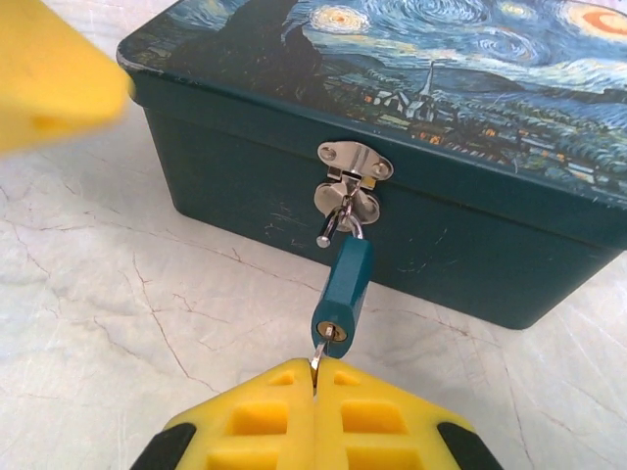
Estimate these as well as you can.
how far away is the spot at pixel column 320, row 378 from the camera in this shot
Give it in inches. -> approximately 3.2 in
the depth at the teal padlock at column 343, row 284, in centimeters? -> approximately 9.7 cm
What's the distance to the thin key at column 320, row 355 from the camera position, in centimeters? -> approximately 9.4 cm
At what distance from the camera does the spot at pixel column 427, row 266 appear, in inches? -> approximately 5.6 in
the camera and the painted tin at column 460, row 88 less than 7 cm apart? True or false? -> false
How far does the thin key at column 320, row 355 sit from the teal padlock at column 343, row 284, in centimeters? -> approximately 1.8 cm
